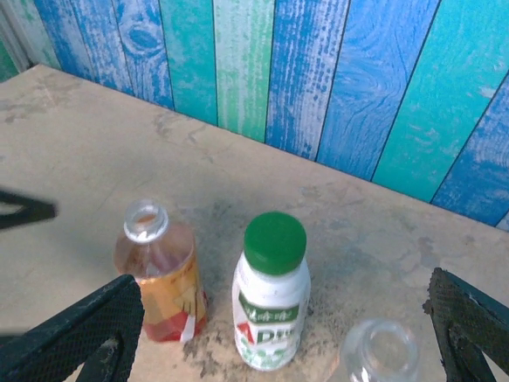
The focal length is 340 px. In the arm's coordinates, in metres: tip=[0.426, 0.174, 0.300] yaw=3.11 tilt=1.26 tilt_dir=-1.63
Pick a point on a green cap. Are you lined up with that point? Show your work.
Green cap: pixel (275, 242)
Spot straight below the gripper: below the picture
Gap right in the picture ~ 0.002 m
Gap up in the picture ~ 0.074 m
Picture right, in the arm's axes = (cos(yaw), sin(yaw)) = (cos(3.11), sin(3.11)) = (-1.000, 0.032)
Picture up, in the arm's axes = (-sin(yaw), cos(yaw)) = (-0.032, -1.000)
Move = gap right * picture right + gap up * picture up = 0.002 * (-1.000, 0.032) + 0.074 * (-0.032, -1.000) = (-0.004, -0.074) m
Goal = tip + move = (0.426, 0.174) + (-0.004, -0.074) = (0.422, 0.100) m
Length of the move = sqrt((-0.004)**2 + (-0.074)**2) = 0.074 m
Lined up (within 0.02 m)? 0.074 >= 0.02, so no
